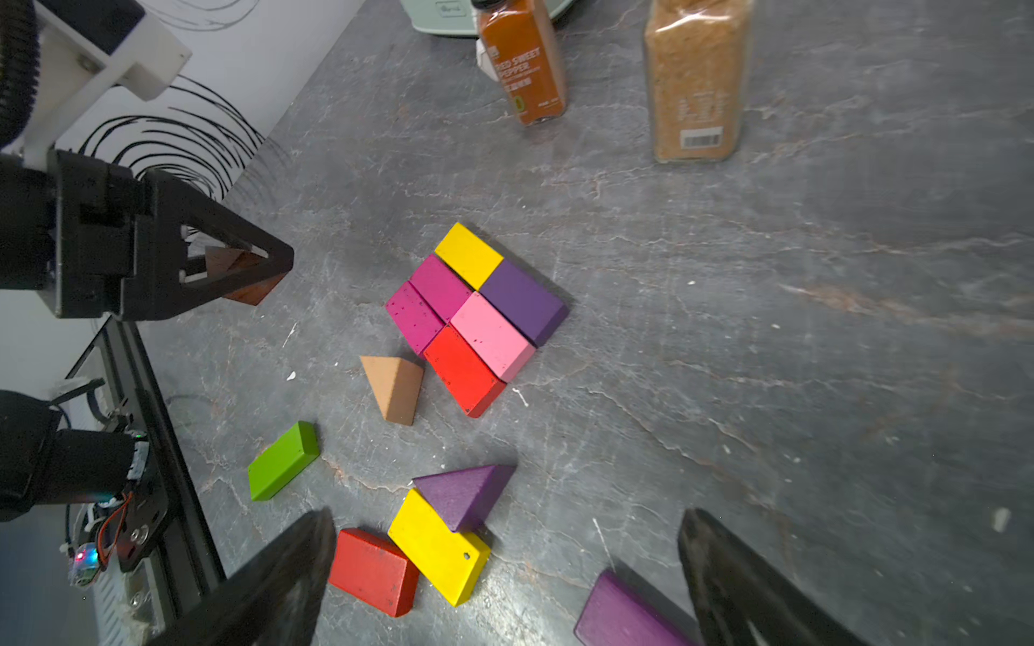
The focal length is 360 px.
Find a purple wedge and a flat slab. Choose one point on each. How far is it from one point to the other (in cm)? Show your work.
Purple wedge: at (465, 496), depth ≈ 19.9 cm
Flat slab: at (476, 320), depth ≈ 25.4 cm
Offset across the image ≈ 9.1 cm
Depth offset = 25.4 − 19.9 = 5.5 cm
Total distance = √(offset across the image² + depth offset²) = √(9.1² + 5.5²) = 10.6 cm
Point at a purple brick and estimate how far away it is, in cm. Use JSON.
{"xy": [621, 616], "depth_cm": 16.4}
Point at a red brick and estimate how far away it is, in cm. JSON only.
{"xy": [372, 571], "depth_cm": 22.3}
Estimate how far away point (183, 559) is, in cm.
31.4
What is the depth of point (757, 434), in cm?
17.8
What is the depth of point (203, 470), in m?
0.345
